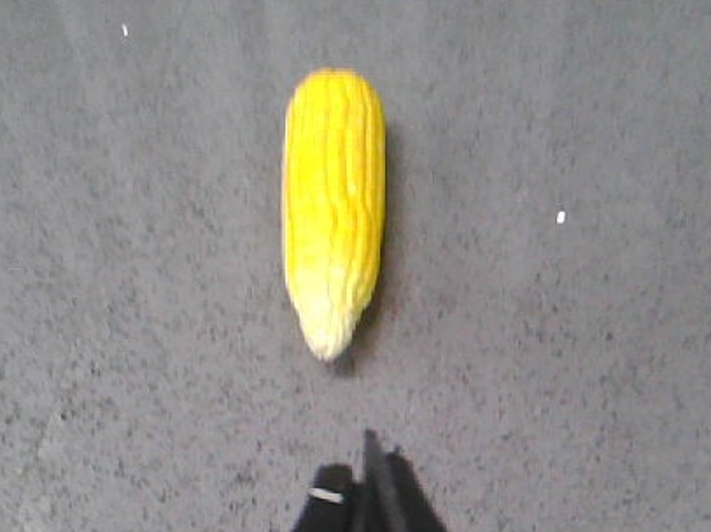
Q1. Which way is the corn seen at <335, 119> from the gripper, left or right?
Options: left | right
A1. left

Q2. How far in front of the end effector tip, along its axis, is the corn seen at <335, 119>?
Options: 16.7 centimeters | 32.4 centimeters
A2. 32.4 centimeters

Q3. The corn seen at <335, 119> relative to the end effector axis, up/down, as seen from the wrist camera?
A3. up: 0.2 centimeters

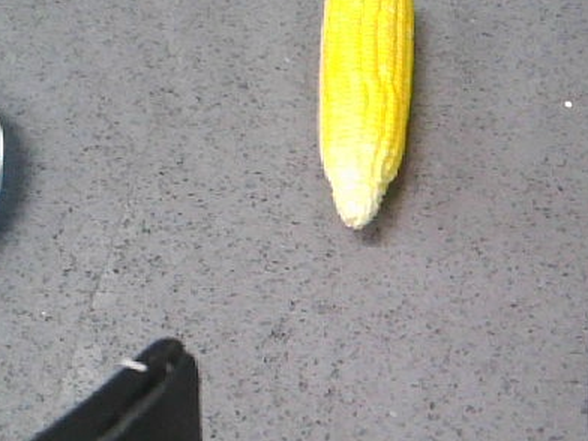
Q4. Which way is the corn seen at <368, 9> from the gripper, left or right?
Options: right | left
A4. left

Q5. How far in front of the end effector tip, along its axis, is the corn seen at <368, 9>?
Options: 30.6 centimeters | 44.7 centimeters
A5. 30.6 centimeters

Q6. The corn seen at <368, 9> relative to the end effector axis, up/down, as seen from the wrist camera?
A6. up: 1.9 centimeters

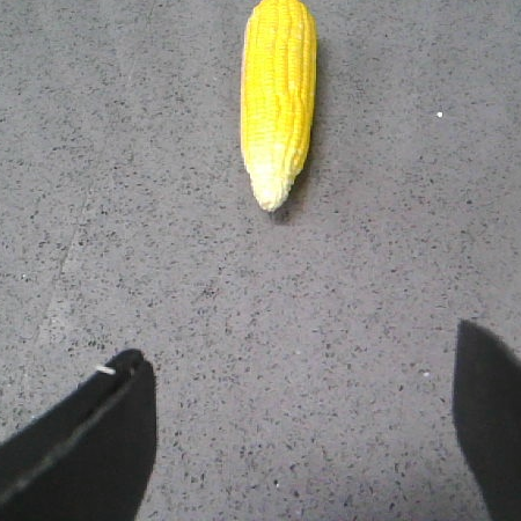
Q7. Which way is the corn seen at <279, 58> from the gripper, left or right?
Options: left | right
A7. left

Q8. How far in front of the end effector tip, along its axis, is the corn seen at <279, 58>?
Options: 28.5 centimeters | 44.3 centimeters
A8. 28.5 centimeters

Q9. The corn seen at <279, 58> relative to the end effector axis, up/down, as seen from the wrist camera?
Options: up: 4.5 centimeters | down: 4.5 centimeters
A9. up: 4.5 centimeters

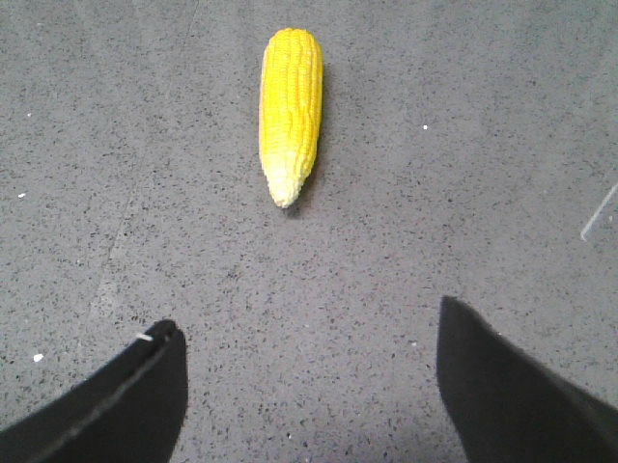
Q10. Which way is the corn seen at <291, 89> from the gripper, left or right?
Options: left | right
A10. left

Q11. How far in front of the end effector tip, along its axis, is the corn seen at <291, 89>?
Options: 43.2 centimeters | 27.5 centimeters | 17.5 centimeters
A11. 27.5 centimeters

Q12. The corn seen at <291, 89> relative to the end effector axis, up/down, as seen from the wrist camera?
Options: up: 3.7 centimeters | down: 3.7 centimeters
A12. up: 3.7 centimeters

